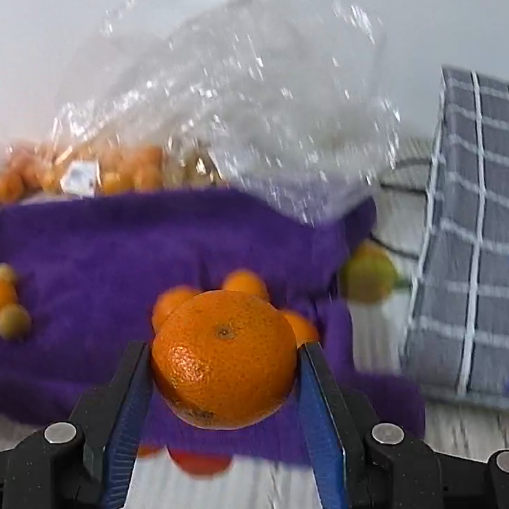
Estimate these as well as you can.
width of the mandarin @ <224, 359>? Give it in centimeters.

roughly 3.8 centimeters

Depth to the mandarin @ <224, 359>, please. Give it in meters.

It's roughly 0.102 meters from the lens.

